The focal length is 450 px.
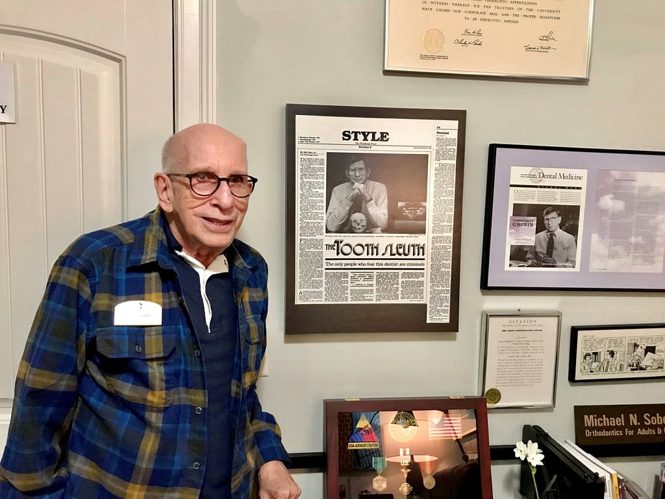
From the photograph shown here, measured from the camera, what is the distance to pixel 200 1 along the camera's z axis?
1.09 meters

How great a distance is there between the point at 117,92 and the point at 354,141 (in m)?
0.60

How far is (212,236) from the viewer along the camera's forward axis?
34.9 inches

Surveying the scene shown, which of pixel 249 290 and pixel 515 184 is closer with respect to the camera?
pixel 249 290

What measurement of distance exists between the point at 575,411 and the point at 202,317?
44.3 inches

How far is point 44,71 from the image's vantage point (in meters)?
1.07

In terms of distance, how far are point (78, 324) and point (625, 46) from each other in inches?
60.4

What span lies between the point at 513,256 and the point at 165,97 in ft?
3.31

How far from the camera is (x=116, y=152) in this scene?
1122mm

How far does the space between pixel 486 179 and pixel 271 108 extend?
0.62 metres

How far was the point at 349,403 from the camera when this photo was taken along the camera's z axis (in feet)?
3.96

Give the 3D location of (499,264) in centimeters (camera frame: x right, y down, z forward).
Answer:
(47, 4, 127)

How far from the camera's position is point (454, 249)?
4.06 ft

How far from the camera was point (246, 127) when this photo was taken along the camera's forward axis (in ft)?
3.79

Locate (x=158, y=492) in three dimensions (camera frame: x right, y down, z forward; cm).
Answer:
(-33, 47, 87)

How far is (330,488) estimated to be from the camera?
118 centimetres

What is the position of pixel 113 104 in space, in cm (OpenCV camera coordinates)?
(-54, -36, 111)

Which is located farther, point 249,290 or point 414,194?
point 414,194

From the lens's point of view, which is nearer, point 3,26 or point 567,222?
point 3,26

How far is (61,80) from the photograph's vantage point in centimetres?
108

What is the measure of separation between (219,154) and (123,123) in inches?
15.5
